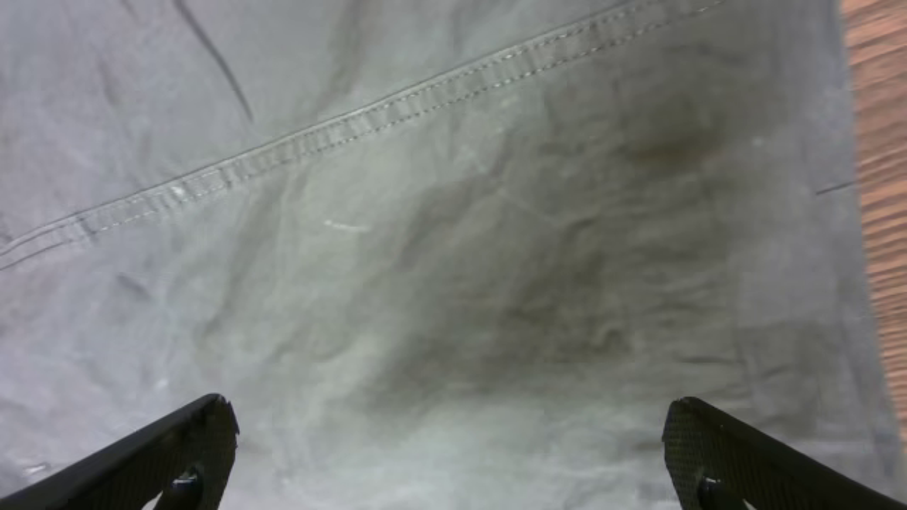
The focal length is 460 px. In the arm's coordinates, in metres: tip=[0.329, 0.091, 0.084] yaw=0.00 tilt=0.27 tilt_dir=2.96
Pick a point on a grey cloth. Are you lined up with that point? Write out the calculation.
Grey cloth: pixel (536, 250)
Where the gripper would land: (514, 256)
Error right in the picture: about 0.008 m
Error up in the picture: about 0.004 m
Picture right, in the arm's axes = (cos(yaw), sin(yaw)) = (cos(0.00), sin(0.00)) = (1.000, 0.000)
Picture up, in the arm's axes = (-sin(yaw), cos(yaw)) = (0.000, 1.000)
Move = error right * picture right + error up * picture up = 0.008 * (1.000, 0.000) + 0.004 * (0.000, 1.000) = (0.008, 0.004) m
New position = tip + move = (0.329, 0.091) + (0.008, 0.004) = (0.337, 0.095) m
Length of the move = sqrt(0.008^2 + 0.004^2) = 0.009 m
Lined up (within 0.02 m)? 0.009 < 0.02, so yes
